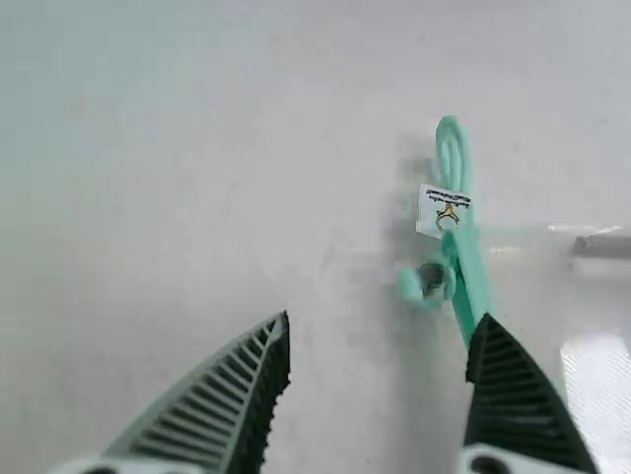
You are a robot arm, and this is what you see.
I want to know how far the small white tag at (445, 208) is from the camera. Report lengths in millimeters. 214
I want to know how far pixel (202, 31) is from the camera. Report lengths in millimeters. 323
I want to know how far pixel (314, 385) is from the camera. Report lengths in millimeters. 209
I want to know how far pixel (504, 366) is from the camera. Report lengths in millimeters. 101
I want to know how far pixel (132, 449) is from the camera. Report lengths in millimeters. 80
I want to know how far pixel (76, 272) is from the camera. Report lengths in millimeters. 247
